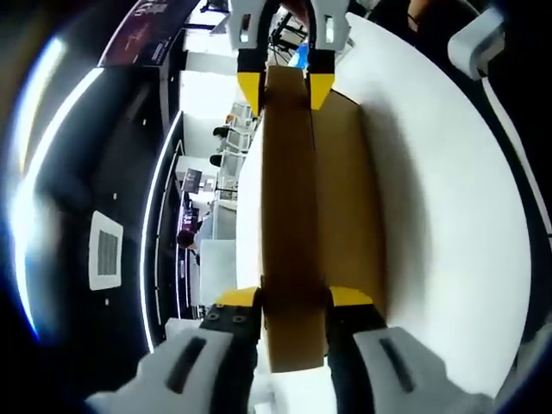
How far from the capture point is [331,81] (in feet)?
0.426

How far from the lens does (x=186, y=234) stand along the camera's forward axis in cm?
174.8

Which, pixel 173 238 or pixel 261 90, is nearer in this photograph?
pixel 261 90

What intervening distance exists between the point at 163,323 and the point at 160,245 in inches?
90.61

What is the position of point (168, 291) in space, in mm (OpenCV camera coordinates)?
(-3664, 2530, 4245)

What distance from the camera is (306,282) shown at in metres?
0.113

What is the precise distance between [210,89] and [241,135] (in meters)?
2.064

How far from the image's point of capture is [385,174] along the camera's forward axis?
0.600 feet

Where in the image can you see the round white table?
[448,216]

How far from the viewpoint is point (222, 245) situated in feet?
3.835

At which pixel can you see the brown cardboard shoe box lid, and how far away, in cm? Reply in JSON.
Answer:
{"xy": [293, 224], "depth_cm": 12.2}

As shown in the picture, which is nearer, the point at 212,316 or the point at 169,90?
the point at 212,316

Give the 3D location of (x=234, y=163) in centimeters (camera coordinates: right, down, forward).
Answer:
(-93.5, -76.9, 296.9)

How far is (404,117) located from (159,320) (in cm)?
572.6

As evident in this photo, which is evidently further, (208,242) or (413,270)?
(208,242)

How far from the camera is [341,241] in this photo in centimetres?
15.3

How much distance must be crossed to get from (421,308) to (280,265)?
14.2cm

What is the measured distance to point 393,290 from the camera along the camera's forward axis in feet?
0.502

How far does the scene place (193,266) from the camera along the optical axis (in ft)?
15.121
